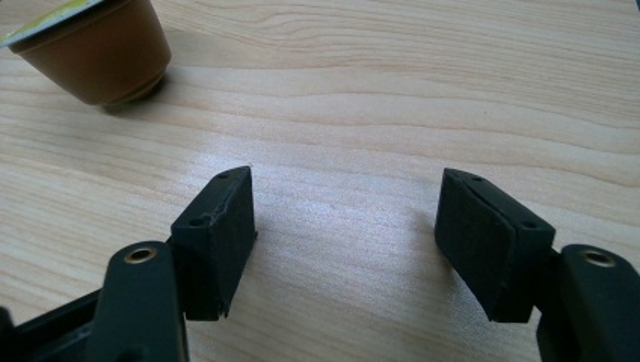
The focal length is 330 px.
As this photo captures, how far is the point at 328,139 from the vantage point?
125mm

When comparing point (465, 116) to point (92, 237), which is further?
point (465, 116)

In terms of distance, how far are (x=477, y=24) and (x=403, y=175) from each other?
0.097 m

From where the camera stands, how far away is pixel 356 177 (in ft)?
0.385

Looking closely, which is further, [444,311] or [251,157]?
[251,157]

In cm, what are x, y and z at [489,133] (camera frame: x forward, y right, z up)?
(12.8, 6.6, 1.8)

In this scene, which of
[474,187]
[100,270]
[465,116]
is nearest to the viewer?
[474,187]

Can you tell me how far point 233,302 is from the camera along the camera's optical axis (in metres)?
0.096

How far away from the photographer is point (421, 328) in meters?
0.093

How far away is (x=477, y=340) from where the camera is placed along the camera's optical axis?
0.092 meters

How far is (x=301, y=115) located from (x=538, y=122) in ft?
0.311

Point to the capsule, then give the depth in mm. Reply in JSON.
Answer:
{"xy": [97, 49], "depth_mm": 102}

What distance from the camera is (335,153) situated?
0.401 feet

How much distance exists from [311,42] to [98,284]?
126 mm

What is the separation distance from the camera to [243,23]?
0.519 ft

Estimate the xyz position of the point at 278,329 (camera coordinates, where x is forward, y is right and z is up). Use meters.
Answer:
(0.093, -0.012, -0.042)

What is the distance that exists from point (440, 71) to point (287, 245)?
101mm

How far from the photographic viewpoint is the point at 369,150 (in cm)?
12.3
